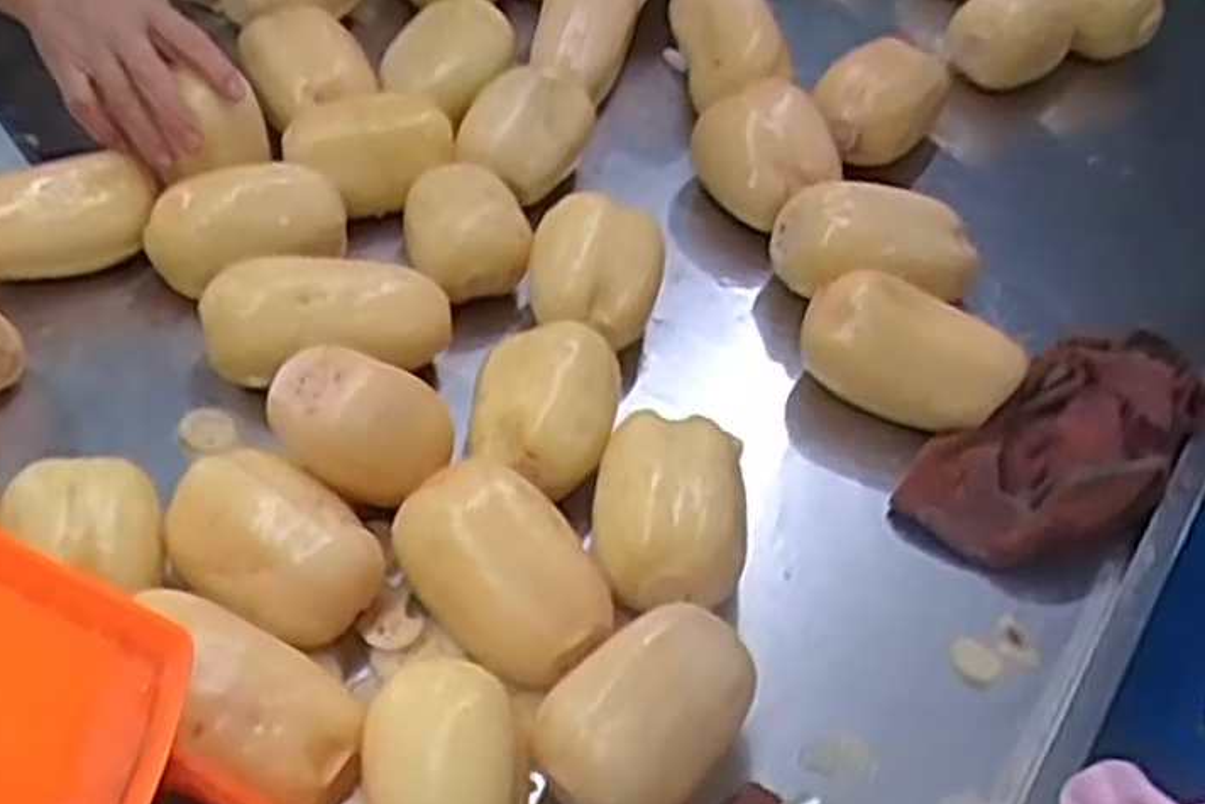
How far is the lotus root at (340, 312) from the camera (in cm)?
78.8
